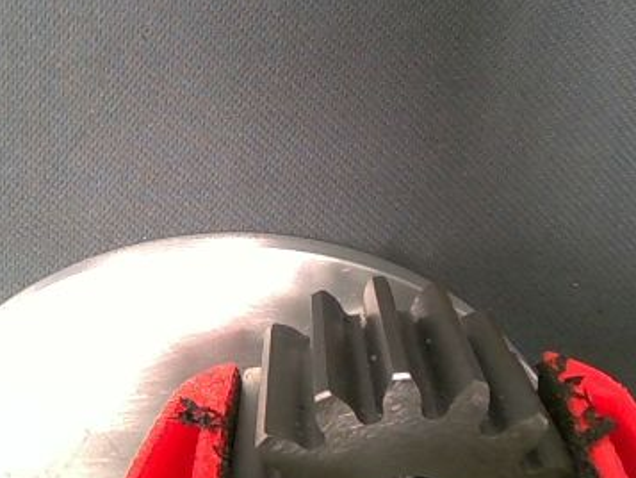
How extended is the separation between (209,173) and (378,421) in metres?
0.06

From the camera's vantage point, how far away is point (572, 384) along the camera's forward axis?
0.08m

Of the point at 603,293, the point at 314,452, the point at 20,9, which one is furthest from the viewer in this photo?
the point at 603,293

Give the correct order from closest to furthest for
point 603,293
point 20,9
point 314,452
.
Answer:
point 314,452 < point 20,9 < point 603,293

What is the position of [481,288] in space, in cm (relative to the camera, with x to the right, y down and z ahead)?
(3.0, 0.9, 12.5)

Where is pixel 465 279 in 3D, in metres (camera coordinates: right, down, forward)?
(0.027, 0.007, 0.125)

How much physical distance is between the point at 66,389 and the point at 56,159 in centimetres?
4.0

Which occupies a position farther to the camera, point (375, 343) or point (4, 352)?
point (4, 352)

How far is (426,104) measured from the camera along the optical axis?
0.11m

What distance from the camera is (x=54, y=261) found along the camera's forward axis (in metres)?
0.12

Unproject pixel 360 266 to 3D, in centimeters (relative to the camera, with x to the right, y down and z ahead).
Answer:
(0.7, 0.5, 11.8)

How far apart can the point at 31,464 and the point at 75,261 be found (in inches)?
1.52

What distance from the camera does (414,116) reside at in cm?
11.5

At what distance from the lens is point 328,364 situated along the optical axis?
81 mm

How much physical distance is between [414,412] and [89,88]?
0.241 ft

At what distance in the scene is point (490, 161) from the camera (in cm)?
11.8

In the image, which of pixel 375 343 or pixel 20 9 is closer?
pixel 375 343

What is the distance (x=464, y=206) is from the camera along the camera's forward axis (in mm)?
120

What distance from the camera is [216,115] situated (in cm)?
11.3

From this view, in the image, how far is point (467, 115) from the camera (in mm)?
115

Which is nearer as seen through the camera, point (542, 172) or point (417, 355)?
point (417, 355)

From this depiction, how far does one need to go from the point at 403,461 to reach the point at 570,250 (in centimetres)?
6.3
